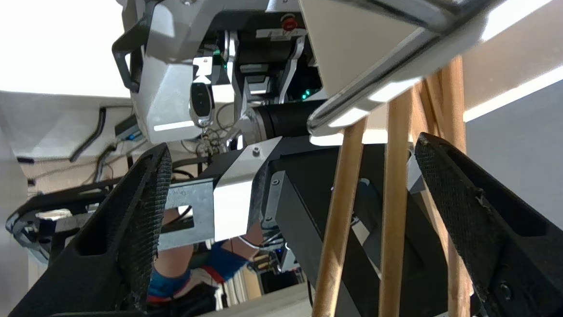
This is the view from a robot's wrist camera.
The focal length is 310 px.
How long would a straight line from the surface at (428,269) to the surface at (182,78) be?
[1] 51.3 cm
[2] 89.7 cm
1

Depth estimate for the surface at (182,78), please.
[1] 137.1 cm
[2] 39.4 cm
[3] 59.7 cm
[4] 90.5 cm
3

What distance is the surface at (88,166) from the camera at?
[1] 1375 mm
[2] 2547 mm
1

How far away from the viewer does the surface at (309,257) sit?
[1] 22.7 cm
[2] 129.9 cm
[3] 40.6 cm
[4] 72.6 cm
3

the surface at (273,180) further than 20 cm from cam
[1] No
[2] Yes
2

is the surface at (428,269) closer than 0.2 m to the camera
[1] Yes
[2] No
2

